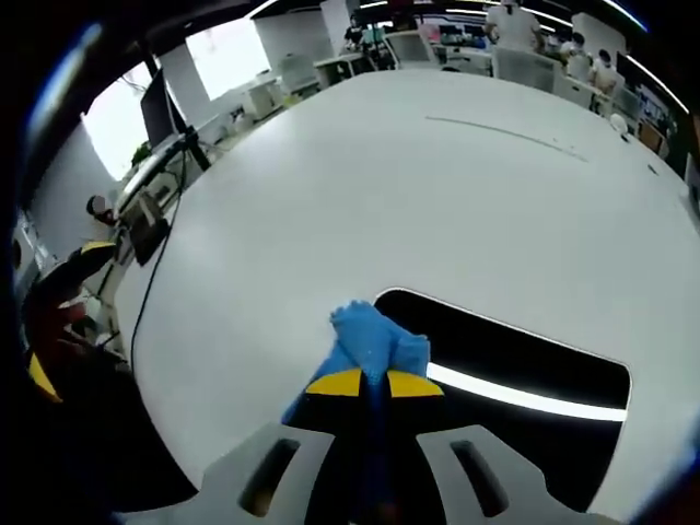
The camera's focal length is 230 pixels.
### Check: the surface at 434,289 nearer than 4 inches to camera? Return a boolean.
false

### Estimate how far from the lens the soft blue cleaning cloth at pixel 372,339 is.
around 4.7 inches

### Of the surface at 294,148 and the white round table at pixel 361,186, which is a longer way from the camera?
the surface at 294,148

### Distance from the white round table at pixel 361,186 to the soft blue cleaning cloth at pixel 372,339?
around 6.9 inches

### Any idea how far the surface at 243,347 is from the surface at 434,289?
around 6.1 inches

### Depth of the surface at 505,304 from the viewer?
around 5.5 inches

